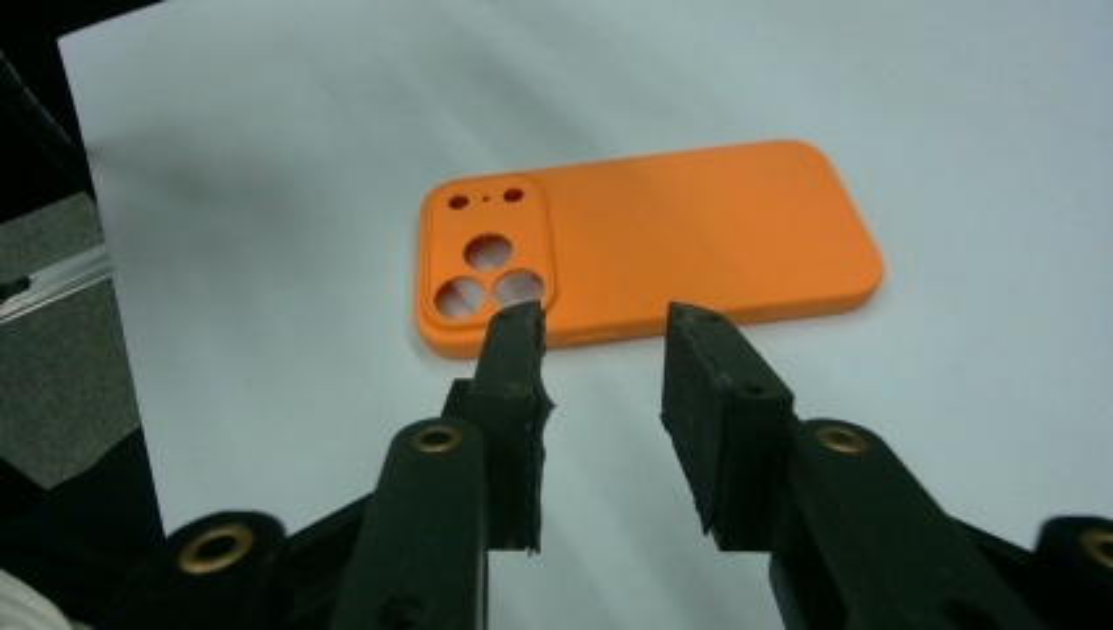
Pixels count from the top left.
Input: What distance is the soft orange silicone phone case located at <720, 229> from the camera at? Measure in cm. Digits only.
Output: 19.3
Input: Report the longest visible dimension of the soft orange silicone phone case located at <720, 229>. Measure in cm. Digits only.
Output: 14.9
